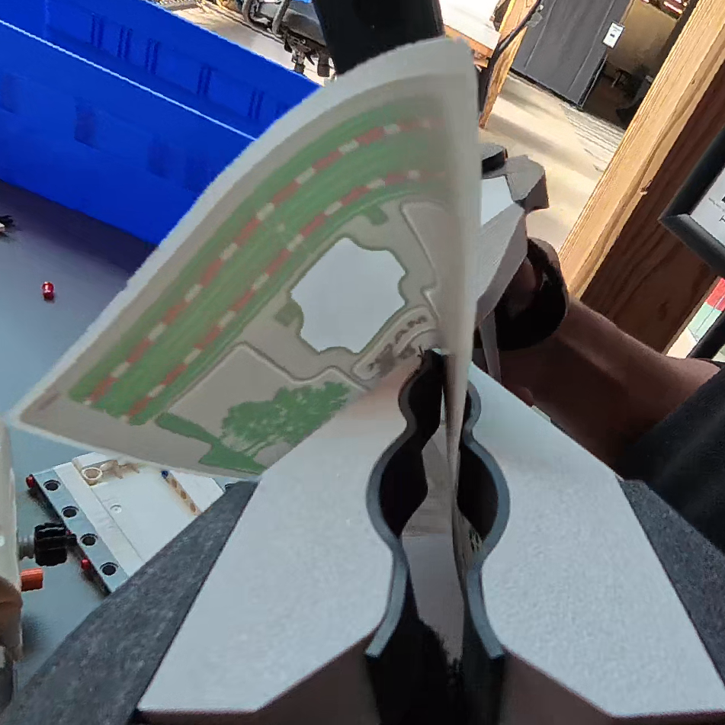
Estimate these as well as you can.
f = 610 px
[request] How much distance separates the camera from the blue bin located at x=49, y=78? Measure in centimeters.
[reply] 42.0
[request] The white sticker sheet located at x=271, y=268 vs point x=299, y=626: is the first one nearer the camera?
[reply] no
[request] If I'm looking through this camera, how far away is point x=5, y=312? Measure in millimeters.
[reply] 365
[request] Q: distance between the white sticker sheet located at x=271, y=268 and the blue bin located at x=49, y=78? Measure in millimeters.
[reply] 371
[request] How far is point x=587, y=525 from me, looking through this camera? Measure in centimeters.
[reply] 8.3
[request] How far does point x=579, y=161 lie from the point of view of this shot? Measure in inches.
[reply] 196.4
